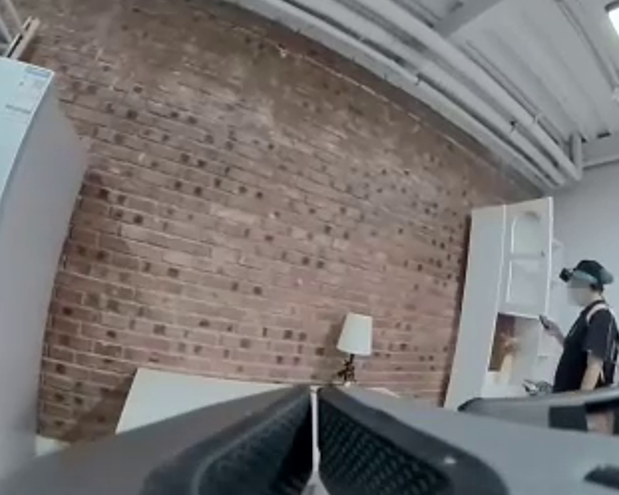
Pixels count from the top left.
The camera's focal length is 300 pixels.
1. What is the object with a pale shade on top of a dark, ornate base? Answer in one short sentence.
It is a table lamp.
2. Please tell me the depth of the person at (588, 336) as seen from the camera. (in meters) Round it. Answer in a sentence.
In camera coordinates, the person at (588, 336) has a depth of 1.23 metres.
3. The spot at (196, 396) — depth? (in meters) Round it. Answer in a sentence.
From the viewpoint of this photo, the spot at (196, 396) is 0.96 metres away.
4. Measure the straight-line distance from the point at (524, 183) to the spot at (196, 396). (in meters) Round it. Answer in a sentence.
The actual distance between the point at (524, 183) and the spot at (196, 396) is close to 3.06 metres.
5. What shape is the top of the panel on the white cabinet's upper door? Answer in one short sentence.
The top of the panel is arched.
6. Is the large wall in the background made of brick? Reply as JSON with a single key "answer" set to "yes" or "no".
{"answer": "yes"}
